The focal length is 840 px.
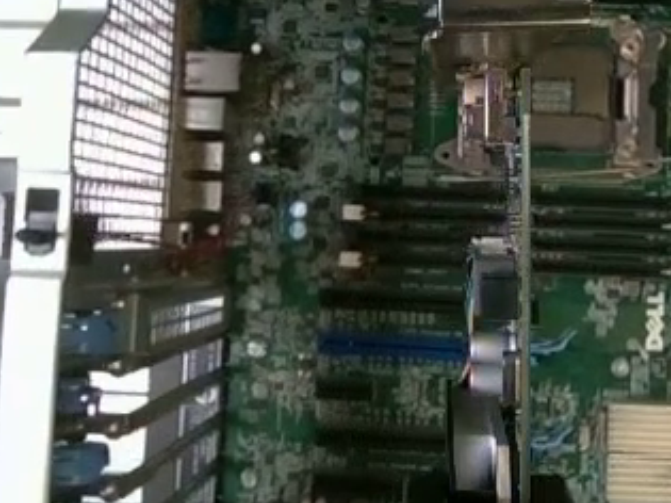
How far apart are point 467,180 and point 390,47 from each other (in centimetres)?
7.0

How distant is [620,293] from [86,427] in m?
0.23

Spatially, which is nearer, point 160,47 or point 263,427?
point 160,47

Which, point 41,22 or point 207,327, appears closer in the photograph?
point 207,327

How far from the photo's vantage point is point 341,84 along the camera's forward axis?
0.38 m

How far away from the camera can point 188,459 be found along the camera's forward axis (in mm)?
355

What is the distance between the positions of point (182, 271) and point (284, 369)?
7.4 centimetres

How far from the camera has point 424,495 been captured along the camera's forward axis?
127mm

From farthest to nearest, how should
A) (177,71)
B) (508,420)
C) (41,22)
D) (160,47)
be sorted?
(41,22) → (177,71) → (160,47) → (508,420)

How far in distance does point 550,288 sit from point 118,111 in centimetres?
19.9

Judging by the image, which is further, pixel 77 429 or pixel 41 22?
pixel 41 22

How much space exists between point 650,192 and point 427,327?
0.12 meters

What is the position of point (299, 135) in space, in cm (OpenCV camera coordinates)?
(-1.6, -5.4, 38.8)

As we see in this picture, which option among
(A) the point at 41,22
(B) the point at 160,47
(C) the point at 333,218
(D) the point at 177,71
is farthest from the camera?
(A) the point at 41,22

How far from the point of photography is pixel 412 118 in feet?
1.24

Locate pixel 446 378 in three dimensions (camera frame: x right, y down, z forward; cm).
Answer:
(5.0, 5.6, 37.9)

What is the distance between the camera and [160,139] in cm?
33.5

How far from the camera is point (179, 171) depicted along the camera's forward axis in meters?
0.36

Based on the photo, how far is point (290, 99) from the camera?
1.273 feet

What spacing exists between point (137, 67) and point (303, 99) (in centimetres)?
10.0

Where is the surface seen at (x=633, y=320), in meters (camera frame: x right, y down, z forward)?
(0.133, 0.031, 0.365)

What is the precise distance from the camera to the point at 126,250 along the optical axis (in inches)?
11.66

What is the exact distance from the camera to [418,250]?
377 mm
